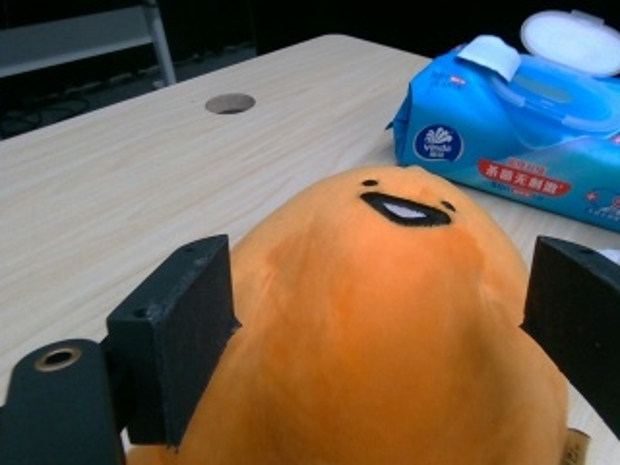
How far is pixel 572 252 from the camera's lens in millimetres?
81

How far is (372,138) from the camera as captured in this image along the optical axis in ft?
1.210

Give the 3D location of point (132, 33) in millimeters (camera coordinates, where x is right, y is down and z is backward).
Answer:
(-748, -843, -1839)

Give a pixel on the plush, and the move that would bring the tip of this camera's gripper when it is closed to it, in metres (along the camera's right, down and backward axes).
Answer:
(398, 241), offset (0.006, -0.005, -0.003)

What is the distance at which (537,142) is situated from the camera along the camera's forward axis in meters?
0.258

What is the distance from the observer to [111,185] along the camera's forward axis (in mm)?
328

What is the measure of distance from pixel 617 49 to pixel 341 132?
235 mm

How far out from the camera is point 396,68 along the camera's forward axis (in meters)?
0.490

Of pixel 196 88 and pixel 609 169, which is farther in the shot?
pixel 196 88

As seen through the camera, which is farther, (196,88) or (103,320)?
(196,88)

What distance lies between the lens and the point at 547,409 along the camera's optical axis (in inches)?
3.71

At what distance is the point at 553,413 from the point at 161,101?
0.436m

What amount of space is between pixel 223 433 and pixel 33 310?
0.197m

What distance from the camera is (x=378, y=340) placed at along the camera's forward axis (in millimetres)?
86

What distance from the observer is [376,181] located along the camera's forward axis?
0.134m

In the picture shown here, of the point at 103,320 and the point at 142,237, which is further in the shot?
the point at 142,237

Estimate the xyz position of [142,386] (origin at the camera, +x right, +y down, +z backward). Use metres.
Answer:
(-0.026, 0.024, -0.067)

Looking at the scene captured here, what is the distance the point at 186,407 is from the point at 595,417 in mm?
187
